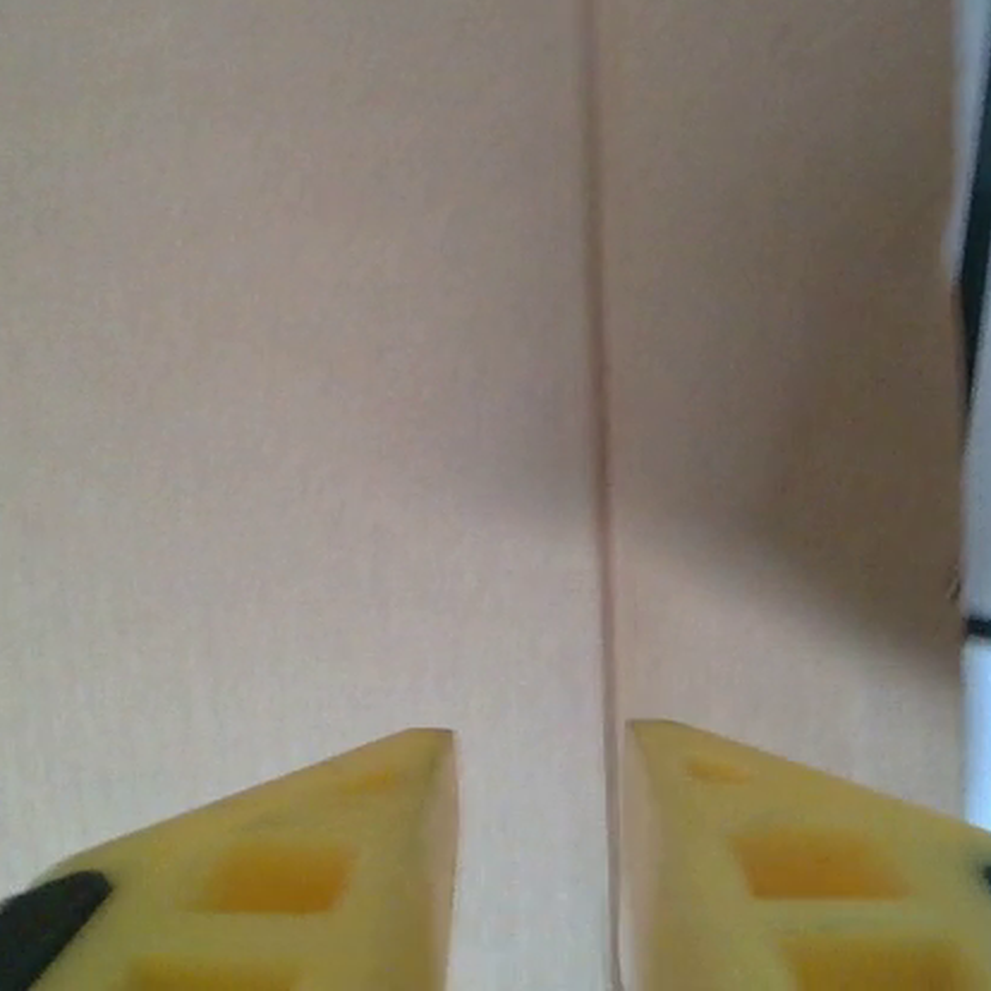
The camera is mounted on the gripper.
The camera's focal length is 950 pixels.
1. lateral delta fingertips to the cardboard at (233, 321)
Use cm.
5.0 to the left
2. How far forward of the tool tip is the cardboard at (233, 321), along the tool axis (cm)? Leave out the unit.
7.9
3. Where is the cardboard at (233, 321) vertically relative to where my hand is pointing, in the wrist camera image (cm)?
1.8 up
